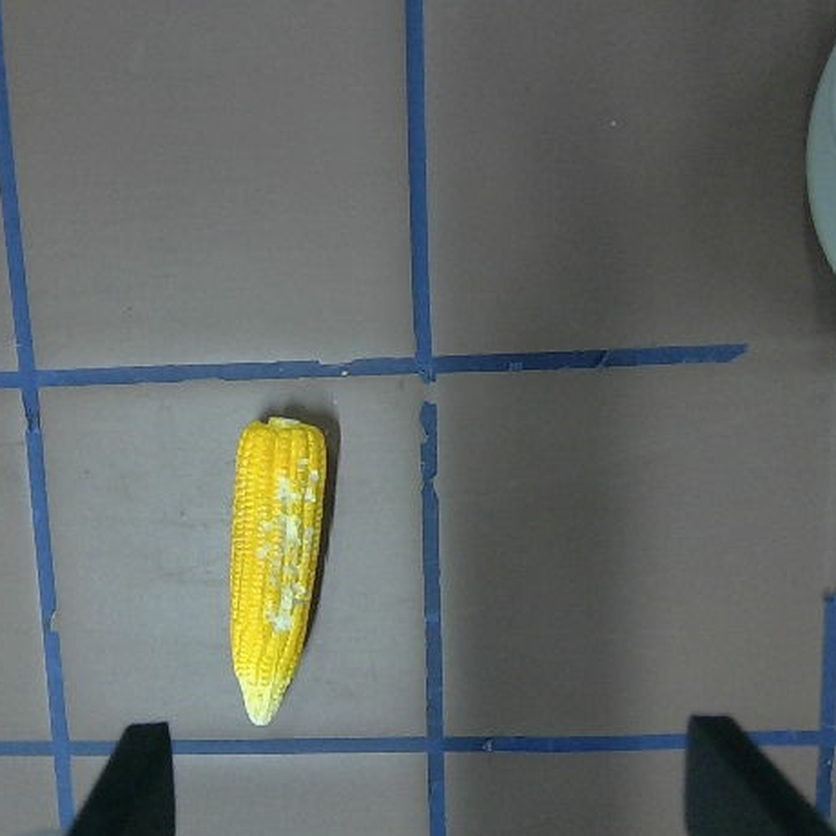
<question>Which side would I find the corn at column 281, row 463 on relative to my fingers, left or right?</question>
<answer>Easy: left.</answer>
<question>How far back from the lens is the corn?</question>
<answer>Somewhere near 46 centimetres.</answer>
